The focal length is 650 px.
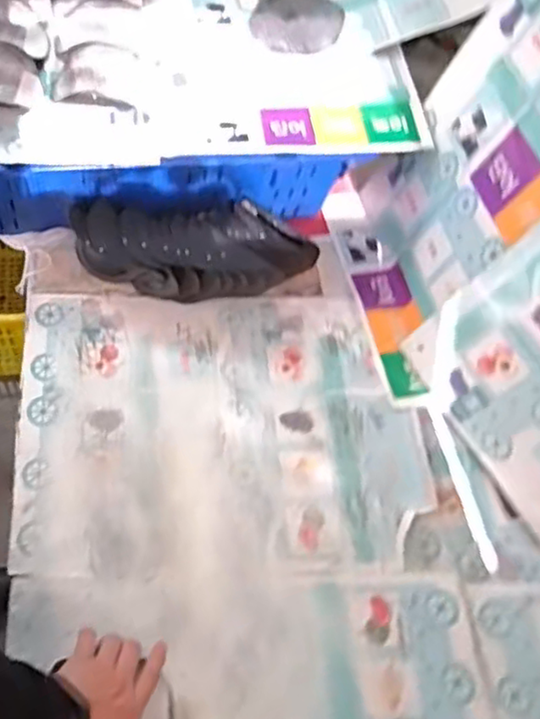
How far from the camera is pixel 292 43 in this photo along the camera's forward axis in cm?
103.1

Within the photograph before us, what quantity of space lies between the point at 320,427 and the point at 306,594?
218 mm

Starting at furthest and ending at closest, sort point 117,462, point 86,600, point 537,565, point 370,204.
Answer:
point 370,204 → point 537,565 → point 117,462 → point 86,600

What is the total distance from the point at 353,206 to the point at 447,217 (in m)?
0.215

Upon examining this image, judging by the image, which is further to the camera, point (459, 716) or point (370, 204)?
point (370, 204)

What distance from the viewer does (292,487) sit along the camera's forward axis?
866mm

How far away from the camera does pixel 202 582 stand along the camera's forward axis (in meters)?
0.792

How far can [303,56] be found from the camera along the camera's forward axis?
1.027m

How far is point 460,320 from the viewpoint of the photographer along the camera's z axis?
2.968 ft

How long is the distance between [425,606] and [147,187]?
64.9cm

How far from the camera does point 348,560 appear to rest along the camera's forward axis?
84.2 centimetres

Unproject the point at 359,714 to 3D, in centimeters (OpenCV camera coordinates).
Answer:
(9.1, 39.1, 76.5)

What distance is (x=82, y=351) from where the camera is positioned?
2.899 feet

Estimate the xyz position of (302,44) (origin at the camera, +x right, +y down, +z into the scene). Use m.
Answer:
(0.044, -0.495, 1.033)

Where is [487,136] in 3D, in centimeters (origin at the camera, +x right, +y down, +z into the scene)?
(26.6, -28.4, 88.1)

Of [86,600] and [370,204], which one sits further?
[370,204]

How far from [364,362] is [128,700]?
0.549 meters

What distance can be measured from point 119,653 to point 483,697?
428 millimetres

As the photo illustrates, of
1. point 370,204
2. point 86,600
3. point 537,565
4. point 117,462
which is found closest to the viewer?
point 86,600

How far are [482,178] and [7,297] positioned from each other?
1296 millimetres

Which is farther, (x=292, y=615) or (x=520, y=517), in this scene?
(x=520, y=517)

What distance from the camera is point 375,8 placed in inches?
42.15

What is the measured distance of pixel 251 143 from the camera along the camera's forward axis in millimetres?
926
